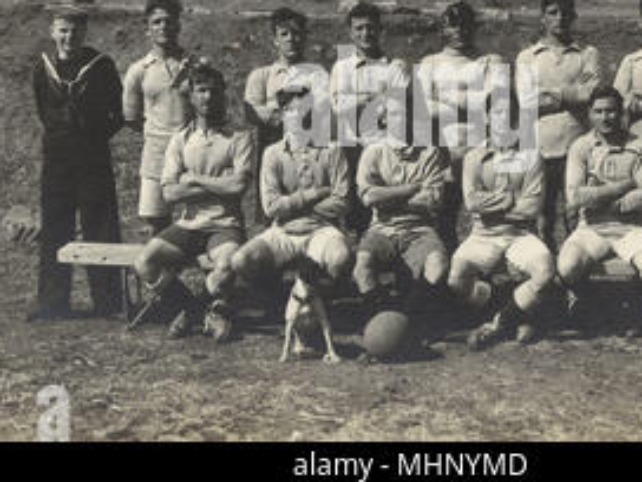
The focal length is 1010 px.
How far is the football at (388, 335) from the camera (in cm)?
518.4
